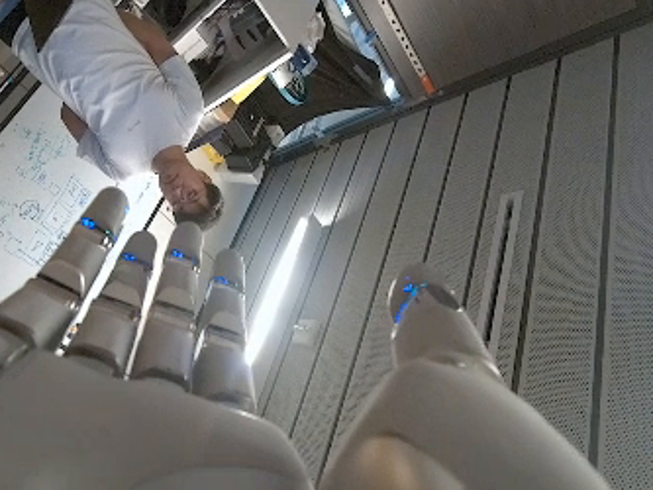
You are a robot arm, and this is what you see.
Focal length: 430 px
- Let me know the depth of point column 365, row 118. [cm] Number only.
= 258.8
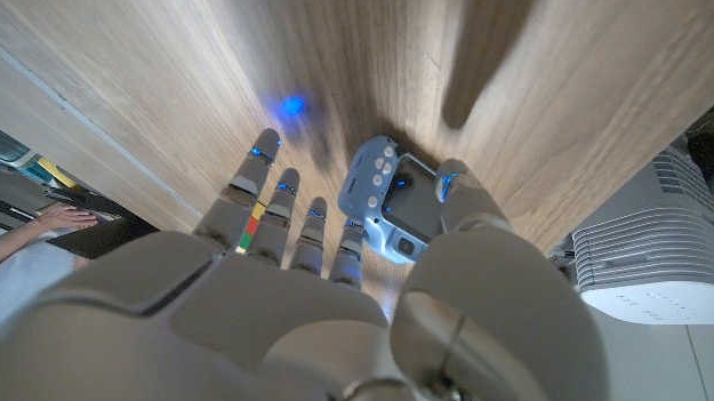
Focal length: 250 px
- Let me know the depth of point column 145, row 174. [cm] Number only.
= 34.0
